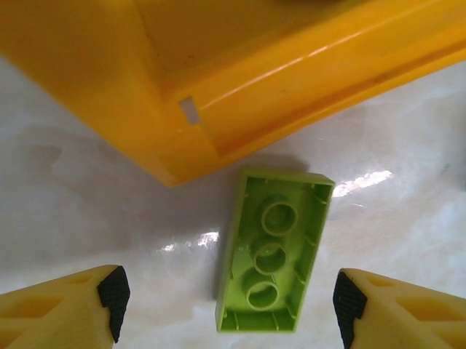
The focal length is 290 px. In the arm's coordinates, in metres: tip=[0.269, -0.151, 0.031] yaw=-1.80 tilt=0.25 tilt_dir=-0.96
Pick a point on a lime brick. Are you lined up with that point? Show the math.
Lime brick: at (273, 251)
Spot straight below the gripper: (224, 260)
Gap right in the picture ≈ 0.018 m
Gap up in the picture ≈ 0.002 m
Picture right, in the arm's axes = (cos(yaw), sin(yaw)) = (cos(-1.80), sin(-1.80)) = (-0.227, -0.974)
Picture up, in the arm's axes = (-sin(yaw), cos(yaw)) = (0.974, -0.227)
Move = gap right × picture right + gap up × picture up = 0.018 × (-0.227, -0.974) + 0.002 × (0.974, -0.227) = (-0.002, -0.018) m
Goal = tip + move = (0.269, -0.151) + (-0.002, -0.018) = (0.267, -0.169) m
Length of the move = √((-0.002)² + (-0.018)²) = 0.018 m
Lined up (within 0.02 m)? 0.018 < 0.02, so yes
